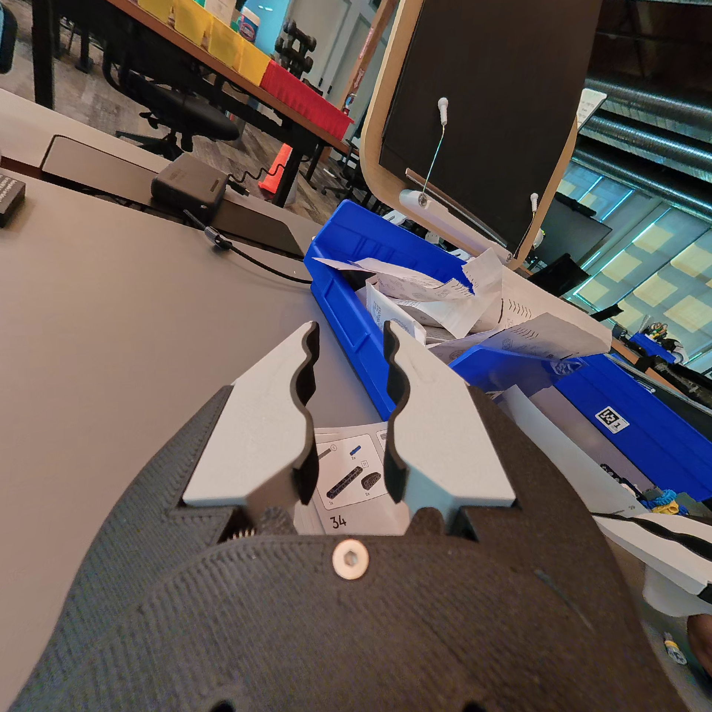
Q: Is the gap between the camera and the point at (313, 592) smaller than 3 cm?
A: no
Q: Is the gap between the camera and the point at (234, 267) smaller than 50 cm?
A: yes
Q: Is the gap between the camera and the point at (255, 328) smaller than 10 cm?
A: no
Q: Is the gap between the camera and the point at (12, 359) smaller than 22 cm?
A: yes
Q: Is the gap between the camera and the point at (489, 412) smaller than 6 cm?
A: no
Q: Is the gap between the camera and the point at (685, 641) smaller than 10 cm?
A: no
